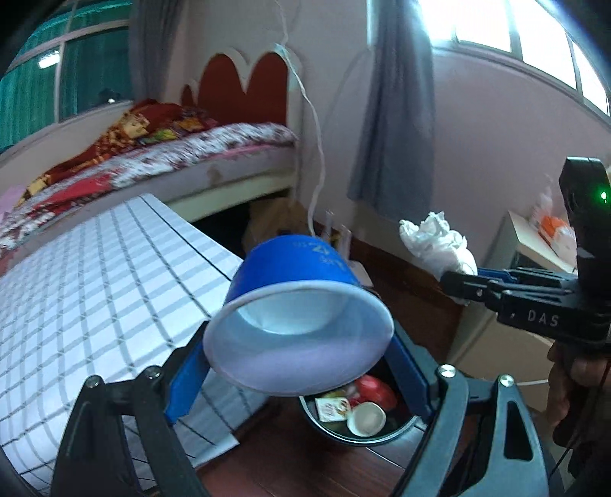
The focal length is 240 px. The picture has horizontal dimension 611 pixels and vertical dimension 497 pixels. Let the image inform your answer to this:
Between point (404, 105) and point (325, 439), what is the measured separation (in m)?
0.92

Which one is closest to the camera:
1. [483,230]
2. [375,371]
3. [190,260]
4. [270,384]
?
[270,384]

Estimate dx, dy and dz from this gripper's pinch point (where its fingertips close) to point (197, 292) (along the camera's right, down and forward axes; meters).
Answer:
(-0.109, -0.001, 0.102)

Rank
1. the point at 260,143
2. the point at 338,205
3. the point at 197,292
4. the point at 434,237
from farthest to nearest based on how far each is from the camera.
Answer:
the point at 338,205 → the point at 260,143 → the point at 197,292 → the point at 434,237

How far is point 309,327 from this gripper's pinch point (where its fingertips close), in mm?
15

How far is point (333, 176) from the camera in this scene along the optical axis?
98.7 cm

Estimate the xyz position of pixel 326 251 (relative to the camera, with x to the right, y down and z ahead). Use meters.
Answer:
(0.013, -0.004, 0.110)

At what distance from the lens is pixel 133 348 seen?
166 millimetres

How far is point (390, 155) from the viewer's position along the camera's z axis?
2.046ft

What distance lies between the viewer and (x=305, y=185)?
1.11 meters

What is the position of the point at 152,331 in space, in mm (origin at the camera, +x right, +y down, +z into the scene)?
(-140, 68, 185)

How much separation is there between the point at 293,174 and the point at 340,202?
0.27m

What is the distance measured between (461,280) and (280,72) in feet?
3.78

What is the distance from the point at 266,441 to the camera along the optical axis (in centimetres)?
42.4

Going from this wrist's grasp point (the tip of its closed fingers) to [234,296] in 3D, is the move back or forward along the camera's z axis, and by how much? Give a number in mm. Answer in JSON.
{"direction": "back", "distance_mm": 46}

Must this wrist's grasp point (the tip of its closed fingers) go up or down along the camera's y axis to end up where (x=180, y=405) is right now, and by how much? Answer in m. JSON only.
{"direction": "down", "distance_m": 0.019}

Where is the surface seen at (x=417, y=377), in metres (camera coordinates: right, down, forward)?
(0.044, 0.043, 0.071)

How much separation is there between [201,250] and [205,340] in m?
0.23

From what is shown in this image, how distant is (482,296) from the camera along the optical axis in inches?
4.78

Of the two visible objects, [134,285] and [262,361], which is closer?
[262,361]

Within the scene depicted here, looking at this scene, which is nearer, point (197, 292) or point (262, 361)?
point (262, 361)

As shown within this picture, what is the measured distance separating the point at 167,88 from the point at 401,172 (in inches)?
82.60

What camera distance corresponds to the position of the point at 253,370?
0.386 ft

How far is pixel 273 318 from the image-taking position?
139 mm

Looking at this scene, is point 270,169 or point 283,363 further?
point 270,169

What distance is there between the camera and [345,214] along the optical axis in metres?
1.05

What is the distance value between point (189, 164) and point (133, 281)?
0.56 m
